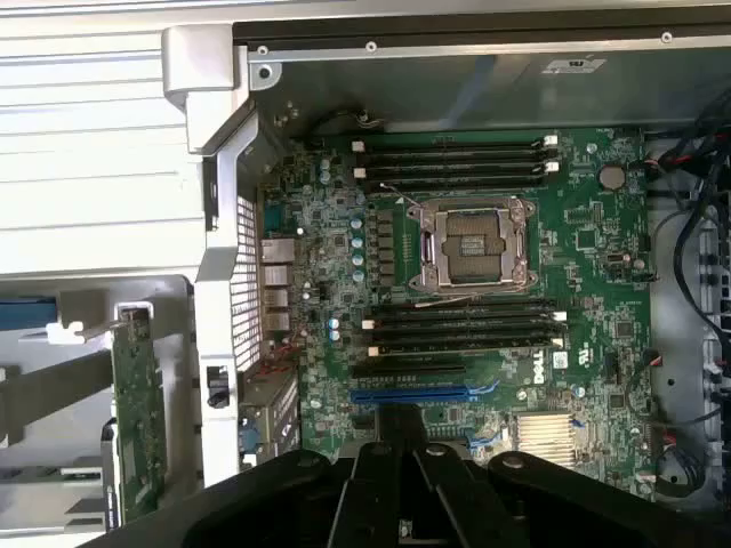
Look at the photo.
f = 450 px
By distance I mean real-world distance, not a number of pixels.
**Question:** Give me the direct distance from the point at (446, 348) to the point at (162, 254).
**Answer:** around 9.7 inches

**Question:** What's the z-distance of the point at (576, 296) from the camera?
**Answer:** around 14.1 inches

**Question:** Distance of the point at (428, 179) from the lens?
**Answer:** around 14.0 inches

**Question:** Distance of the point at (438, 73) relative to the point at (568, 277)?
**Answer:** around 8.0 inches

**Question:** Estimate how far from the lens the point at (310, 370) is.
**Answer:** around 14.1 inches

